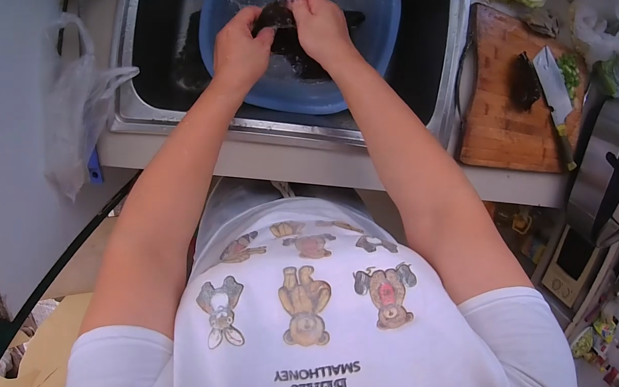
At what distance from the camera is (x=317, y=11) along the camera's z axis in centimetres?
32.9

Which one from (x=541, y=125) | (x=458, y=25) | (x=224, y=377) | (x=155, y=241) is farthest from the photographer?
(x=541, y=125)

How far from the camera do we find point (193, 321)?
0.210 m

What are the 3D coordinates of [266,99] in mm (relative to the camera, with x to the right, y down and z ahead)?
(-75, -165, 528)

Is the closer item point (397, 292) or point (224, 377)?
point (224, 377)

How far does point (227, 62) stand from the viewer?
0.320 meters

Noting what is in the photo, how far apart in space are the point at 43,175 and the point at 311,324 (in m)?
0.459

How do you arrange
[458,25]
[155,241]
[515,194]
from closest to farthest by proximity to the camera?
[155,241]
[458,25]
[515,194]

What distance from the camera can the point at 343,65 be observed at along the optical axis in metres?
0.333

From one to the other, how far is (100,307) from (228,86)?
0.257m

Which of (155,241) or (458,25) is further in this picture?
(458,25)

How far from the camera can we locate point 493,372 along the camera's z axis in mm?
161

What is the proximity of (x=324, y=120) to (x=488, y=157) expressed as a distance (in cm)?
29.9

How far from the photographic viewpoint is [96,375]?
0.148m

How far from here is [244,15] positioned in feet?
1.075

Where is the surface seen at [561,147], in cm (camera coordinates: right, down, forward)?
(53.8, -9.4, 49.8)

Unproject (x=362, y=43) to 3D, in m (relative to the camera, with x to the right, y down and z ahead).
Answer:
(0.101, -0.282, 0.536)

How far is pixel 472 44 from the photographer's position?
16.29 inches

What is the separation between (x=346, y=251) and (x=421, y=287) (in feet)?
0.236

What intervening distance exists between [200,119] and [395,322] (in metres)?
0.269

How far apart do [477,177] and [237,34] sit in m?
0.474

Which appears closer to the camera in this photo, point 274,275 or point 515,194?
point 274,275

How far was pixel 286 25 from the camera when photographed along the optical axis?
1.167ft
